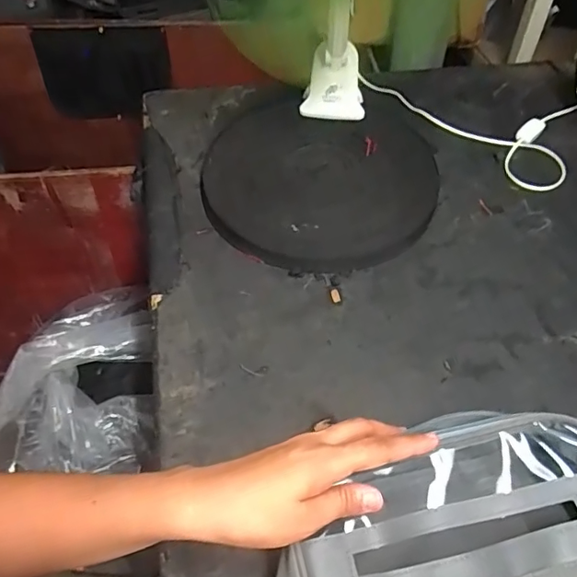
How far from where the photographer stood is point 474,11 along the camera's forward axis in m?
1.191

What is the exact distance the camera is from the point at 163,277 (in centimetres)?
52.8

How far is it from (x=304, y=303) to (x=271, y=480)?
24.1 cm

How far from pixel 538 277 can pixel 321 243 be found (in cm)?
23.5

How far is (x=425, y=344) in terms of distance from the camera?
1.599 feet

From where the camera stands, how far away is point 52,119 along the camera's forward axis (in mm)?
1494

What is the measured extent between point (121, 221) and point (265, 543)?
0.794 metres

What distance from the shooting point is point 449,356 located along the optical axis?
0.479 metres

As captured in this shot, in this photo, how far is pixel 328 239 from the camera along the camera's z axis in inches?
21.83

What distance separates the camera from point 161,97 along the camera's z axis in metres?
0.748

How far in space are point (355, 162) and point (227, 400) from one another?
0.329 metres

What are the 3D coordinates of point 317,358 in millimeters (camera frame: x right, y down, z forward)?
(28, 65, 480)

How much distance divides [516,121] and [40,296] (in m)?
0.951

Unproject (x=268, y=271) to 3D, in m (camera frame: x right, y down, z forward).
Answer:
(-0.021, -0.018, 0.545)

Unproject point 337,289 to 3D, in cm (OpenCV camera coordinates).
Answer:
(5.1, 0.1, 53.1)

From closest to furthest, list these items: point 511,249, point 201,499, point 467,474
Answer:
1. point 201,499
2. point 467,474
3. point 511,249

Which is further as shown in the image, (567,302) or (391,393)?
(567,302)

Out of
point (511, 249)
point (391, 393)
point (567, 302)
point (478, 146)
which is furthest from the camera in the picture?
point (478, 146)

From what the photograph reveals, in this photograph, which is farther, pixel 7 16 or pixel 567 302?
pixel 7 16

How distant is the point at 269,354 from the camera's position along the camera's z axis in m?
0.480

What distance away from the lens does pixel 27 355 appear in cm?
82.8

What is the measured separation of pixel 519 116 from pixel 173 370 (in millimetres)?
587

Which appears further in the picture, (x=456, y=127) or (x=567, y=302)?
(x=456, y=127)
